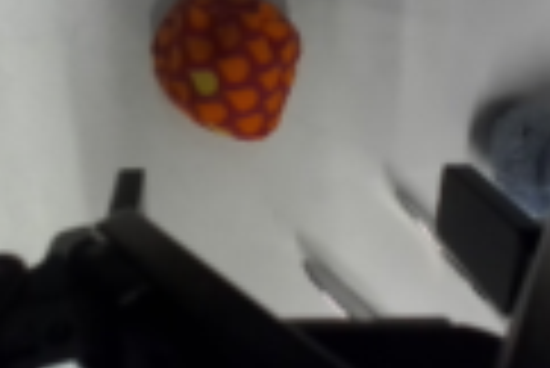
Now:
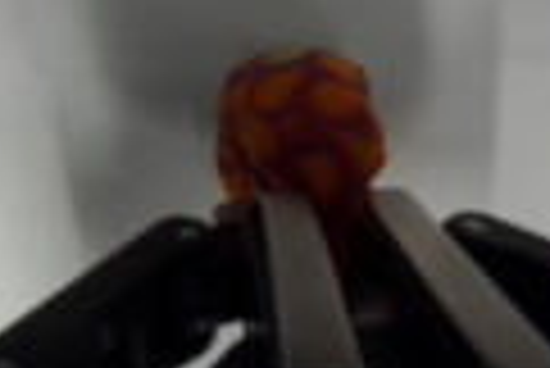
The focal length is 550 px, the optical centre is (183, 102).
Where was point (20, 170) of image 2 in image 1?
[44, 65]
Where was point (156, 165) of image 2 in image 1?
[134, 65]
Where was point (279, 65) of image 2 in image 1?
out of view
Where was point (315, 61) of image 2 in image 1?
out of view
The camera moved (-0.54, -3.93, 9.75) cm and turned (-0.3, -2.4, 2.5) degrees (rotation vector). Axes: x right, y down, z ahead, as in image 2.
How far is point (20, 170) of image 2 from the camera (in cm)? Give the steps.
In image 1: (44, 65)
Lens distortion: small
With the camera's turn undone = (44, 65) rotated by (0.3, 2.4, -2.5) degrees = (67, 68)
Shift in y = 68 − 170 = -102 px
Pixels from centre = 68 − 102 = -34 px
Depth = (focal length × move down − pixels from centre × move ahead) ÷ shift = (550 × (-3.93) − (-34) × 9.75) ÷ (-102) = (-2161.5 − (-331.5)) ÷ (-102) = -1830 ÷ (-102) = 17.9 cm
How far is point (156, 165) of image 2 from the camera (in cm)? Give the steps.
In image 1: (134, 65)
Lens distortion: small
With the camera's turn undone = (134, 65) rotated by (0.3, 2.4, -2.5) degrees = (156, 64)
Shift in y = 64 − 165 = -101 px
Pixels from centre = 64 − 102 = -38 px
Depth = (focal length × move down − pixels from centre × move ahead) ÷ shift = (550 × (-3.93) − (-38) × 9.75) ÷ (-101) = (-2161.5 − (-370.5)) ÷ (-101) = -1791 ÷ (-101) = 17.7 cm
